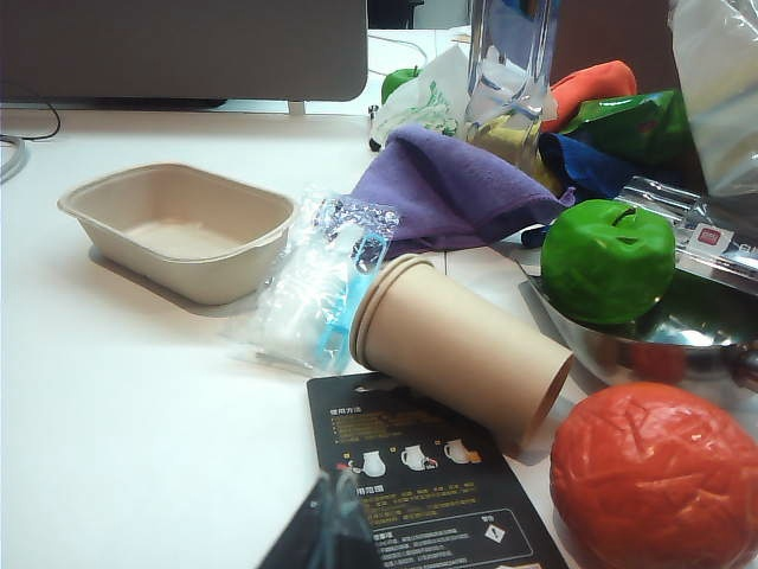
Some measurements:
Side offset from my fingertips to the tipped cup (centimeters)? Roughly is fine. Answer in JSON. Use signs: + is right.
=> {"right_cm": 5}
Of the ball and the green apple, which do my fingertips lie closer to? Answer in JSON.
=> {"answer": "ball"}
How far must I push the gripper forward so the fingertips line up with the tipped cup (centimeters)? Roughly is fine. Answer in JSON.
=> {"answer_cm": 15}
